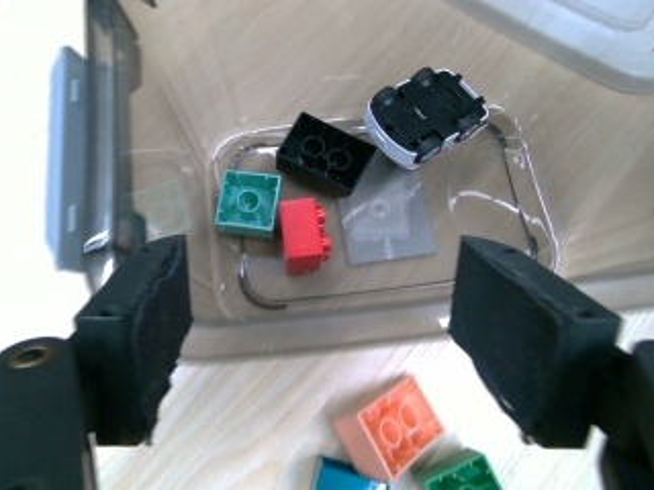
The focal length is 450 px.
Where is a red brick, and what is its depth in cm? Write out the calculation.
Pixel: (301, 233)
Opposite edges: (297, 198), (311, 270)
Size in pixels = √((311 − 297)² + (270 − 198)²) = 73 px
Physical size ≈ 3.9 cm
Depth = focal length × physical size / size in pixels = 450 × 3.9 / 73 = 24.0 cm
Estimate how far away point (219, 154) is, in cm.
27.6
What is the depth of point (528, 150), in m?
0.275
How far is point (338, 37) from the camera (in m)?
0.302
